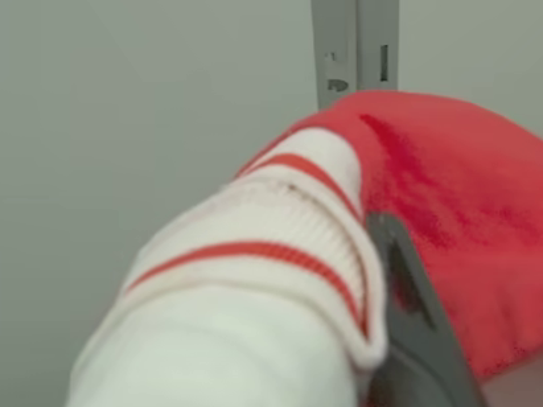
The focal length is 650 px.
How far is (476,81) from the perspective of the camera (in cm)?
58.4

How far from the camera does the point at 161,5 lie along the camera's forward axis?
494mm

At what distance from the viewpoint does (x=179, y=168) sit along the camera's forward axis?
56.7cm

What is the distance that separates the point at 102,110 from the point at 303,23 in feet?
0.576

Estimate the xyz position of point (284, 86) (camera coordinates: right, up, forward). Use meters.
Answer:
(0.012, 0.100, 0.549)

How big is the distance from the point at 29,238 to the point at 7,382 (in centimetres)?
16.9

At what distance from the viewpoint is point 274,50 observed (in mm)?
531

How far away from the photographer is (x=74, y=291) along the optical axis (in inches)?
23.95

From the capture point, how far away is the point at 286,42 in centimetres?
52.9

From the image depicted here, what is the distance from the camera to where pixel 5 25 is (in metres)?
0.479

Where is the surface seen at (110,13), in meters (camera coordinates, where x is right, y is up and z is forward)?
(-0.119, 0.141, 0.489)

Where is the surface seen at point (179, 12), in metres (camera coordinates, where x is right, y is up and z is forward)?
(-0.070, 0.146, 0.500)

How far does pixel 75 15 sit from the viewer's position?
486 millimetres

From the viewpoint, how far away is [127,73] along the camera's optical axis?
51.6 cm
